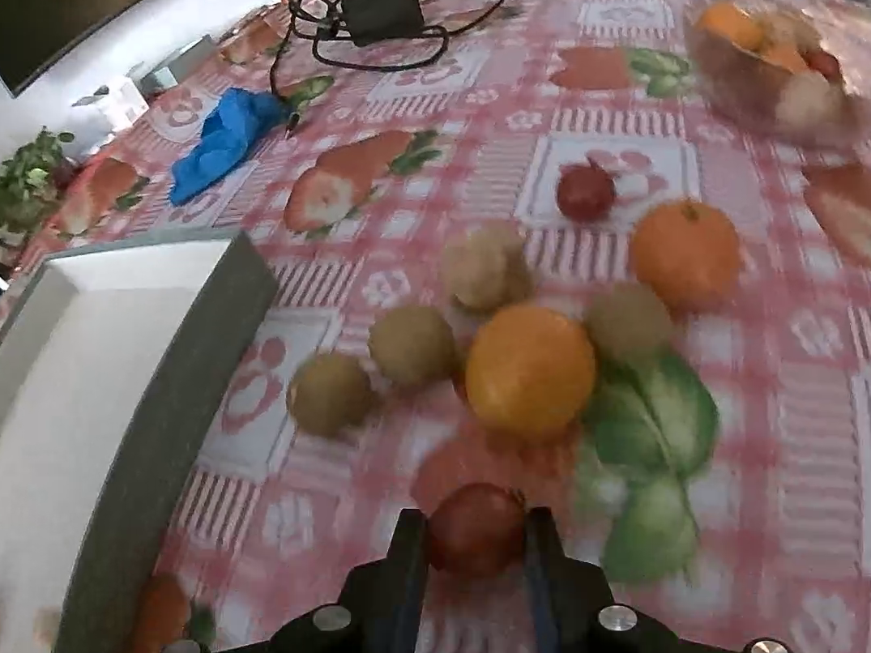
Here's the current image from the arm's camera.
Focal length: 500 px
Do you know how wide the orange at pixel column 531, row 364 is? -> My estimate is 3.4 centimeters.
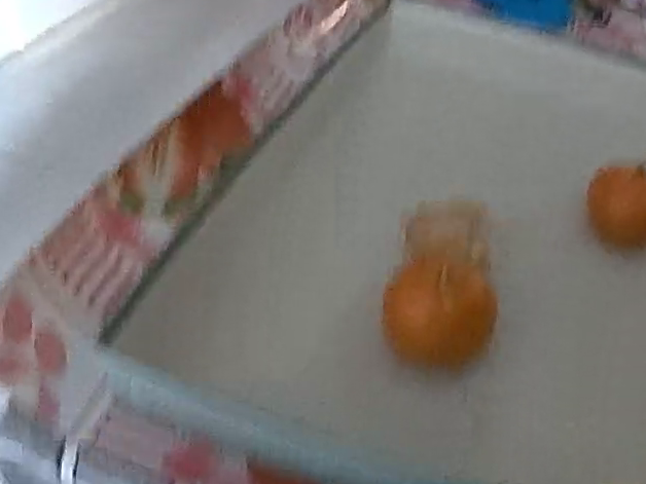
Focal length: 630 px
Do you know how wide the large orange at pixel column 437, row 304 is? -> My estimate is 3.5 centimeters.
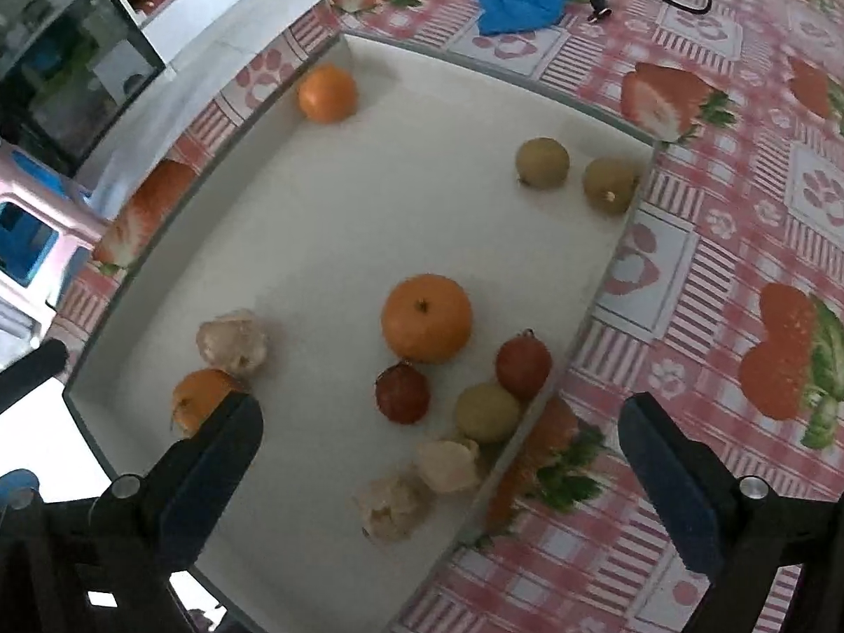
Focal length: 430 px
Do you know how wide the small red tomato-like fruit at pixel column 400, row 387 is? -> My estimate is 2.5 centimeters.
